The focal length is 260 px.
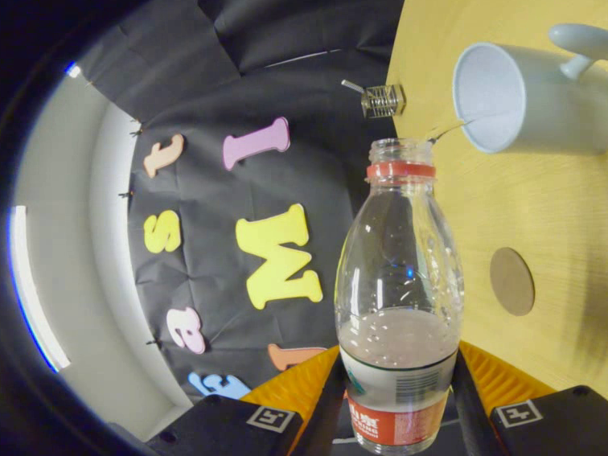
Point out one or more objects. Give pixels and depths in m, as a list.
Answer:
- cup (543,99): 0.064 m
- small round coaster (512,281): 0.236 m
- bottle (399,297): 0.092 m

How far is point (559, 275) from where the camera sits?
0.150m

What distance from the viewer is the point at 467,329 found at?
1.325ft

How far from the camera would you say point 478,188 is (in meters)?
0.293

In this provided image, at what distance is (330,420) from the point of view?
0.269 feet

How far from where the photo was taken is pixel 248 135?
37.90 inches

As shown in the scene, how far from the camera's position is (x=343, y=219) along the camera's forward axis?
838 mm

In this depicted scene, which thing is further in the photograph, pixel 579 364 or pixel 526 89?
pixel 579 364

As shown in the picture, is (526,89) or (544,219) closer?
(526,89)

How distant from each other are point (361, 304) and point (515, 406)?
0.255ft

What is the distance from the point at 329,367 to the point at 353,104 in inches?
40.48

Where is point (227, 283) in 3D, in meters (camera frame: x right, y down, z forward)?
(-0.295, 0.221, 0.906)

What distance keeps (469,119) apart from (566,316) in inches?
9.19

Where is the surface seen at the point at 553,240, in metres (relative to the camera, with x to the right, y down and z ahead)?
(0.226, 0.012, 0.156)

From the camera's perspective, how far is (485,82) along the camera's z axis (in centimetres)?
9.7

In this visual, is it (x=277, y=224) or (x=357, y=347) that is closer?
(x=357, y=347)

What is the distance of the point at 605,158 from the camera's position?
0.076m
